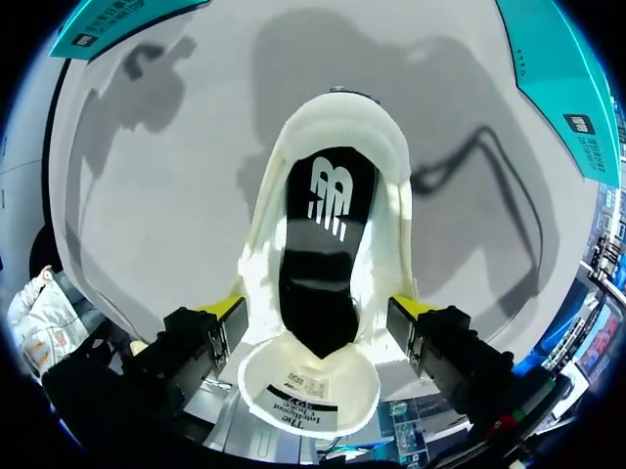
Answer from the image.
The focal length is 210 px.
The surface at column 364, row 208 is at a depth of 14.1cm.
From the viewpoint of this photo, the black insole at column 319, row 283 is 15.4cm away.
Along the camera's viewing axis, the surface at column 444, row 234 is 19.1cm out.
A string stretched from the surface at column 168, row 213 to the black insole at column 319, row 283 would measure 18.5cm.
